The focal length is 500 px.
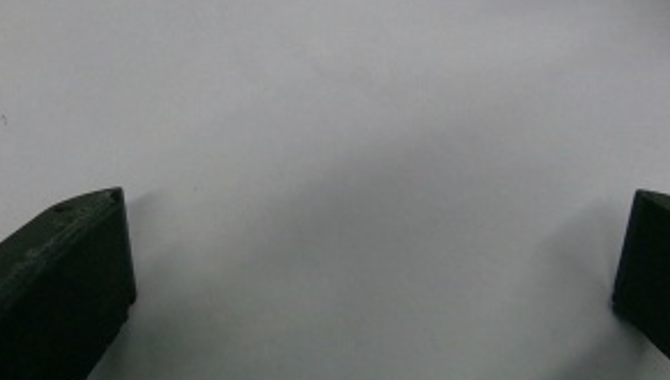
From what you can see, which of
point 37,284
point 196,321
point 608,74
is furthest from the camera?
point 608,74

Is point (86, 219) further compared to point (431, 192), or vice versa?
point (431, 192)

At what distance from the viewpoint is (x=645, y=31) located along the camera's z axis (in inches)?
5.08

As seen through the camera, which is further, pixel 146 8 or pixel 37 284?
pixel 146 8

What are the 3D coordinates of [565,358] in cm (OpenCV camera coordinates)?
(4.5, 3.3, 9.8)

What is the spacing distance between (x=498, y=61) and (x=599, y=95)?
0.084ft

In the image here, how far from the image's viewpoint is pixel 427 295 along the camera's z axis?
0.338ft

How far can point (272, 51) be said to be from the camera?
0.13 m

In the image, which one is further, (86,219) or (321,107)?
(321,107)

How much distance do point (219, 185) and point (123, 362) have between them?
41 mm

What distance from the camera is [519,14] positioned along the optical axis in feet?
0.43

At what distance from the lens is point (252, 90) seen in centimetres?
12.4

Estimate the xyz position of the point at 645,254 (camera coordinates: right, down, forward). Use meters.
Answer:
(0.050, 0.010, 0.081)

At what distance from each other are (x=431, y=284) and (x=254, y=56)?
7.2cm

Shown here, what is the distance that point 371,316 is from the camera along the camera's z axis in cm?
10.2

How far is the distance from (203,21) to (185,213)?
5.5cm

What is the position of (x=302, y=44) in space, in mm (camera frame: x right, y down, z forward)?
(-8, -38, 129)

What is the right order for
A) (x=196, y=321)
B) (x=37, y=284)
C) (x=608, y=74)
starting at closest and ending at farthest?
1. (x=37, y=284)
2. (x=196, y=321)
3. (x=608, y=74)

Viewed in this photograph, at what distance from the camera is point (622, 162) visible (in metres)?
0.11

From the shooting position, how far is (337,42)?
12.9cm

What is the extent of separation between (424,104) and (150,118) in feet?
0.22

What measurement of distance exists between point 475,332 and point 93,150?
95mm

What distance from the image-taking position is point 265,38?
130 millimetres
